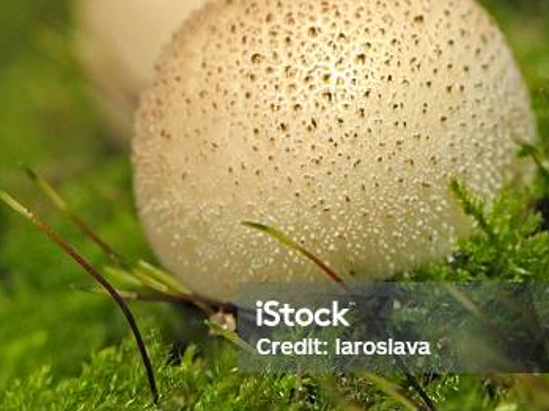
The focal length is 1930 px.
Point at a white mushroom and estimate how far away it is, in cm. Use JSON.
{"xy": [326, 123], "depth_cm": 14.2}
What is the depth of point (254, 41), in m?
0.146
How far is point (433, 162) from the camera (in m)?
0.144
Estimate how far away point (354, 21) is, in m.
0.145
